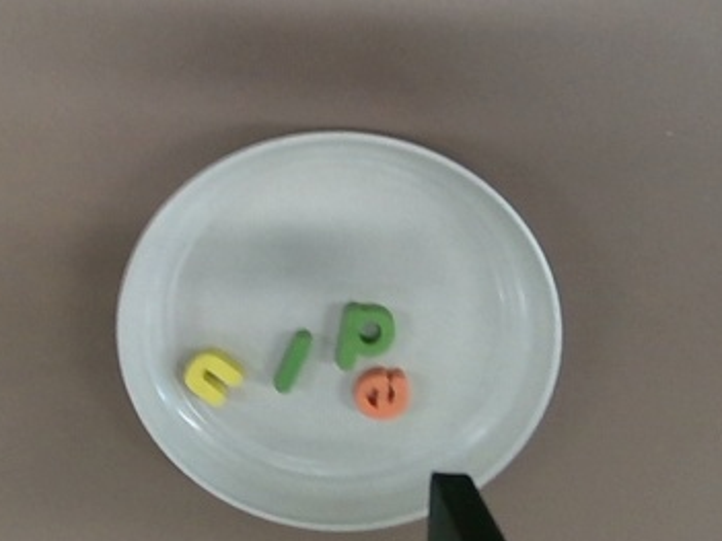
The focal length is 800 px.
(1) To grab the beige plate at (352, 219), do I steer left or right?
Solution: right
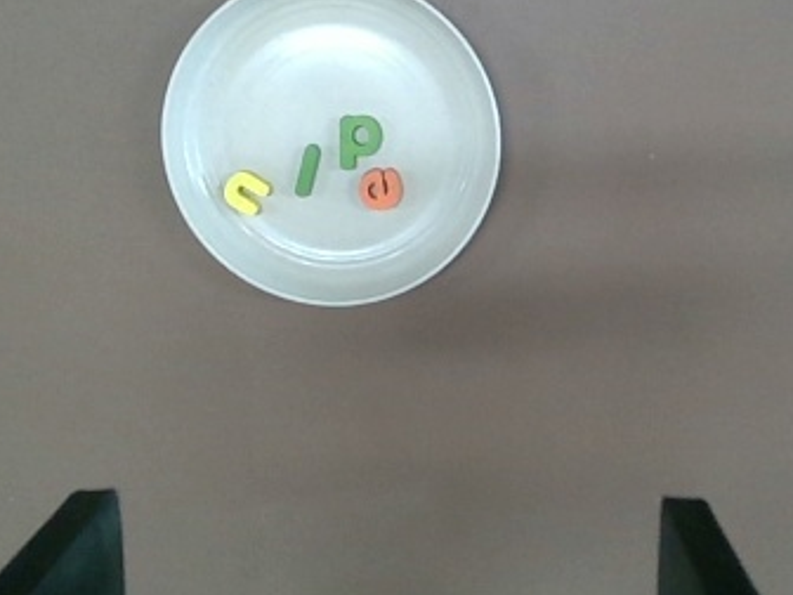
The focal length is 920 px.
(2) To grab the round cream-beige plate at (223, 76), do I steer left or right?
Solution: left
